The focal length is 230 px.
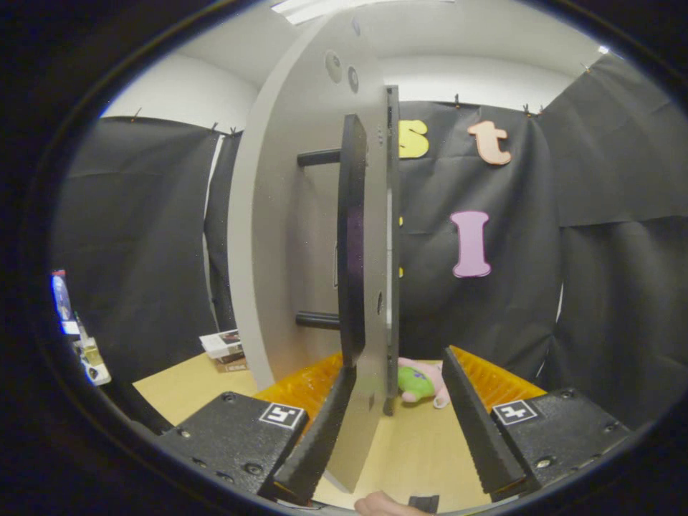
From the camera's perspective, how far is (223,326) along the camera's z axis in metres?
1.167

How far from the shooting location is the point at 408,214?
2.894 ft

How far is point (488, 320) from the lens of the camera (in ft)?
2.614

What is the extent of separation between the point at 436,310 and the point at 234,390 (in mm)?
873

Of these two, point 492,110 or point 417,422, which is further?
point 492,110

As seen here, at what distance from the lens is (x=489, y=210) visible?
2.490 feet

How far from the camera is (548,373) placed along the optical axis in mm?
620

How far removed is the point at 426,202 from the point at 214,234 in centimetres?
110.2

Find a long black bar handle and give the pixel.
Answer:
[353,236]

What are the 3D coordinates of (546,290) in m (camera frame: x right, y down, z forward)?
(0.834, 0.161, 0.679)

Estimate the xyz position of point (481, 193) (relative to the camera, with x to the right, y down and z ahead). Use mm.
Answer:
(536, -302, 767)

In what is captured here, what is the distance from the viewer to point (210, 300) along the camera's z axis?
3.738ft

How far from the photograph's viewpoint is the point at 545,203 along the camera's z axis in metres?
0.658

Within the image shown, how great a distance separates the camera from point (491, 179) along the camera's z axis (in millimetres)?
744

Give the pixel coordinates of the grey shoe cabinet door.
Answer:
[297,236]

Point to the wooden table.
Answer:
(183, 390)

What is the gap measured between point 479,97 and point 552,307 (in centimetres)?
123.8

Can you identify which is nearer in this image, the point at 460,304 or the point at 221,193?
the point at 460,304

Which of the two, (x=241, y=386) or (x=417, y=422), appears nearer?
(x=417, y=422)

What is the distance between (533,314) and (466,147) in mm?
888

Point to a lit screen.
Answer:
(61, 297)
